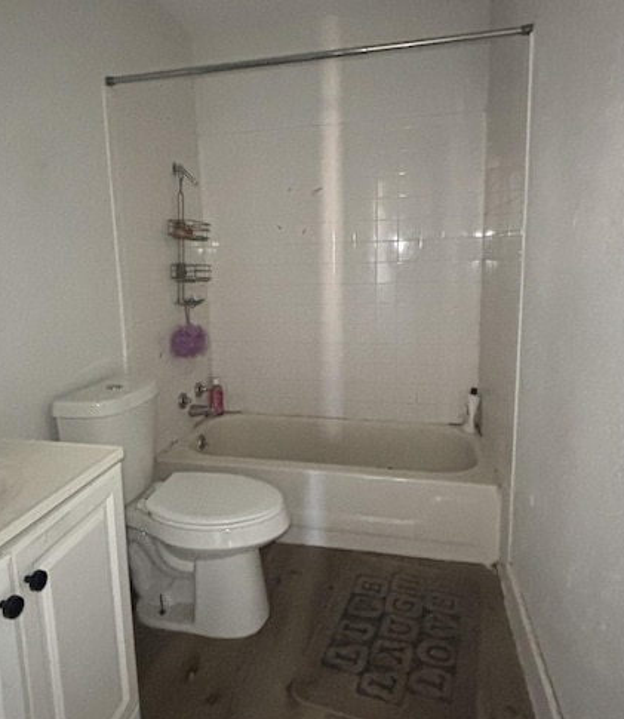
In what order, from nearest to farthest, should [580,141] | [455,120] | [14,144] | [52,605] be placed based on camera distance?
[52,605] < [580,141] < [14,144] < [455,120]

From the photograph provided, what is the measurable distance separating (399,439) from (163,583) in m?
1.45

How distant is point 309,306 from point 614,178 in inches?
79.2

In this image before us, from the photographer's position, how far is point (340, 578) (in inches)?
86.1

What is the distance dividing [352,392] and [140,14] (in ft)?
6.53

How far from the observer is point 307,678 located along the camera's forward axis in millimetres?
1638

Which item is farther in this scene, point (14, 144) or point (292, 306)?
point (292, 306)

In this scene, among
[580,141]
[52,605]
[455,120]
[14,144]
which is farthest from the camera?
[455,120]

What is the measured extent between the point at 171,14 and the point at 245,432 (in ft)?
6.76

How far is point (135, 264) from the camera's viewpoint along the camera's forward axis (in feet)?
7.75

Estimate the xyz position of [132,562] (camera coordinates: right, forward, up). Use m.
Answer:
(-0.64, 1.94, -0.72)

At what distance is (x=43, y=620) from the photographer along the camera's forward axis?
98 centimetres

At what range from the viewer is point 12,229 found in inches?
63.6

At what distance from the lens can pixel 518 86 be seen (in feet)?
6.82

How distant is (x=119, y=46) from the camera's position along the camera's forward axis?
2.25 metres

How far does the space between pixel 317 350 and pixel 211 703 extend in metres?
1.88

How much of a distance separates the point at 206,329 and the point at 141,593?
61.0 inches

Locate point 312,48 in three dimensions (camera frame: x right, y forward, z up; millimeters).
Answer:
(-9, 2915, 1539)

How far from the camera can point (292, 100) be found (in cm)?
296

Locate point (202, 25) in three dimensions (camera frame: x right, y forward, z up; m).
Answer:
(-0.55, 2.86, 1.64)

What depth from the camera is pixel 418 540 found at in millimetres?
2339

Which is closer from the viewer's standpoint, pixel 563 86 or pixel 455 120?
pixel 563 86
